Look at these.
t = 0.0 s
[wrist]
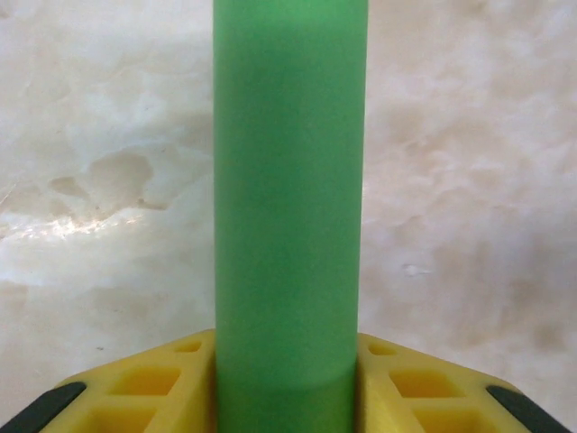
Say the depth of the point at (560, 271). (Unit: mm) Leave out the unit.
232
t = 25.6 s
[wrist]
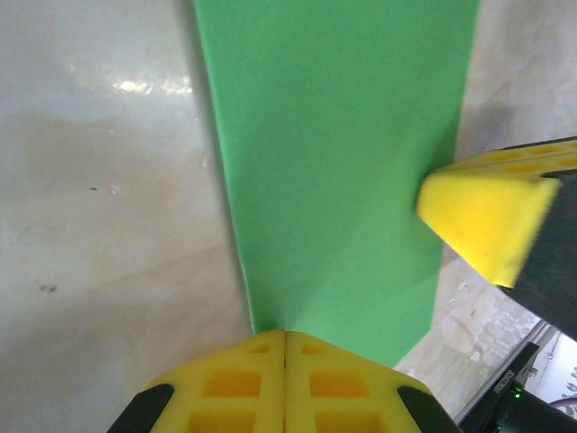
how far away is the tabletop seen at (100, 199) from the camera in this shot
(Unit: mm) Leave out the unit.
57
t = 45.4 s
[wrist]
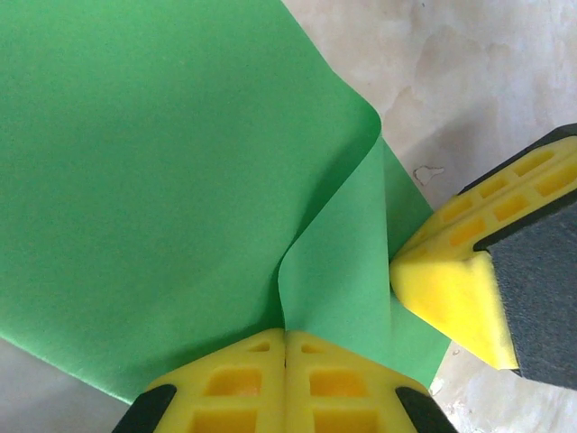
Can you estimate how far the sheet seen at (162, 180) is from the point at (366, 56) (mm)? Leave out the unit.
74
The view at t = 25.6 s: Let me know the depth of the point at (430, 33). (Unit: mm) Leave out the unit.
99
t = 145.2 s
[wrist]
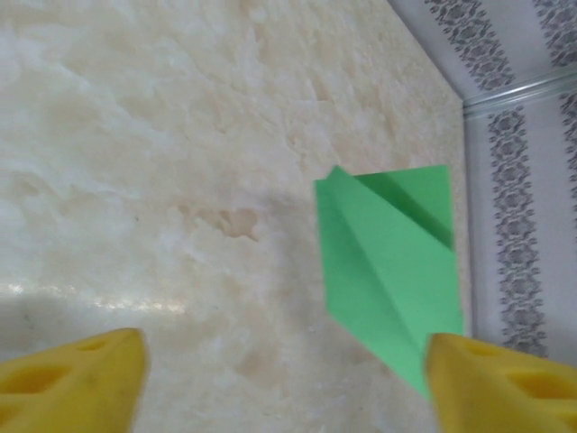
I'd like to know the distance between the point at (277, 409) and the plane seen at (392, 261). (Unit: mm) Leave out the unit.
170
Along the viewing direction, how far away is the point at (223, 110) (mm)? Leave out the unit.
294
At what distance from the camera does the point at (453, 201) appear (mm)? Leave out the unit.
691
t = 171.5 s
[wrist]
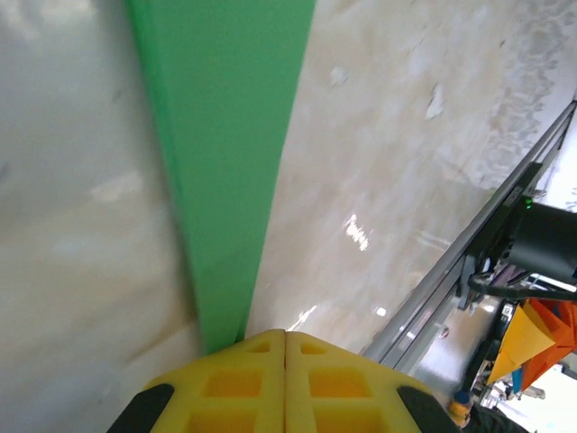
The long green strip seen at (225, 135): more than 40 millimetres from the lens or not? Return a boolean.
true
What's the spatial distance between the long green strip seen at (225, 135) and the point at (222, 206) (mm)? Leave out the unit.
13
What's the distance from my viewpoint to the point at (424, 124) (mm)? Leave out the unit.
127
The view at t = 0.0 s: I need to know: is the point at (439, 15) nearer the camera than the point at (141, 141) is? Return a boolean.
false
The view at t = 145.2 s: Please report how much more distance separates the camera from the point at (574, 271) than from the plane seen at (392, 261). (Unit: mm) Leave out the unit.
415
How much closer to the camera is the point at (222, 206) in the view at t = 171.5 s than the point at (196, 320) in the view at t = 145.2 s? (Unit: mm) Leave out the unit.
188
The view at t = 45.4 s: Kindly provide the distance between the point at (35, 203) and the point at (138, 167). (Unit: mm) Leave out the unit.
20
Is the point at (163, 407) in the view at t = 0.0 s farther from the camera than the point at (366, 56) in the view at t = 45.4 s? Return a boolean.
false
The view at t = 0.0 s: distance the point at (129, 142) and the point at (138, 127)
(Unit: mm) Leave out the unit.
7
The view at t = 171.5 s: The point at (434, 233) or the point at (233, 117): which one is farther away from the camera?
point at (434, 233)
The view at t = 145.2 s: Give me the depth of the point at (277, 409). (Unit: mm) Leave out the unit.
300
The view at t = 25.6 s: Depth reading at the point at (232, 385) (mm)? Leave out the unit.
73
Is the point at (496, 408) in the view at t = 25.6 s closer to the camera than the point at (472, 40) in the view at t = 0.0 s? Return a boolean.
false
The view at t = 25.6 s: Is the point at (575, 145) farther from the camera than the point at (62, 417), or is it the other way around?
point at (575, 145)
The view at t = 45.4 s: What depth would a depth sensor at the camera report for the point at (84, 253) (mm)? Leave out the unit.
72
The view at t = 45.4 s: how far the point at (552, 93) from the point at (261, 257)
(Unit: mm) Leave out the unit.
177
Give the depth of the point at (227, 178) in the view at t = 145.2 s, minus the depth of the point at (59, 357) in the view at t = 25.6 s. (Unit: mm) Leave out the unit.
228
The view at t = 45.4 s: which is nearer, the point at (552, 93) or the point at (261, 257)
point at (261, 257)
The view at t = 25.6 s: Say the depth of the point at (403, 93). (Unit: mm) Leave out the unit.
99
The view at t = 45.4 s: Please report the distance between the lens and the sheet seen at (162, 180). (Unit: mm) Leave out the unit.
79
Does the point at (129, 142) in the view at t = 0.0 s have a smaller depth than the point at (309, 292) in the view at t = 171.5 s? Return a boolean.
false
